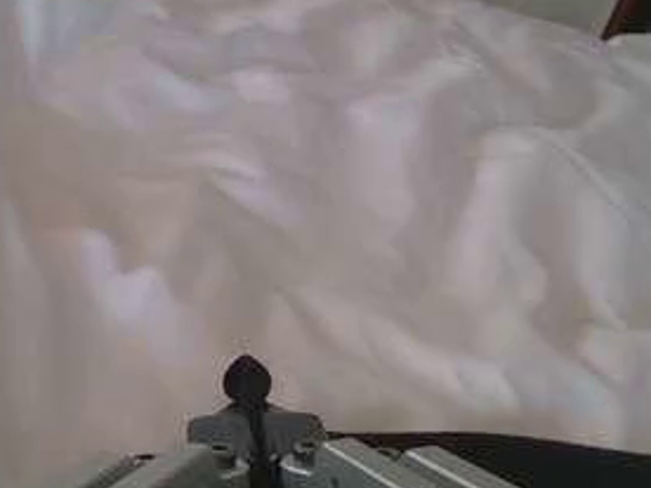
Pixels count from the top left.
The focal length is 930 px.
(1) Can you see whether the spot at pixel (550, 244) or the spot at pixel (529, 102) is farther from the camera?
(A) the spot at pixel (550, 244) (B) the spot at pixel (529, 102)
Solution: B
(2) What's the camera depth reading for the spot at pixel (62, 260)?
(A) 28 cm (B) 61 cm
Solution: A
(3) Any idea how far the spot at pixel (645, 215) is from the spot at pixel (62, 260)?
(A) 65 cm (B) 34 cm
Solution: B
(4) Looking at this photo, what's the depth of the spot at pixel (229, 24)?
(A) 14 cm (B) 63 cm (C) 30 cm (D) 7 cm
Solution: B
(5) Is the spot at pixel (354, 201) farther from the camera than the spot at pixel (79, 425), or is it the other way around?
(A) the spot at pixel (354, 201) (B) the spot at pixel (79, 425)
Solution: A
(6) In this picture, how far from the camera is the spot at pixel (645, 215)?
(A) 51 cm (B) 105 cm (C) 25 cm (D) 12 cm
Solution: A
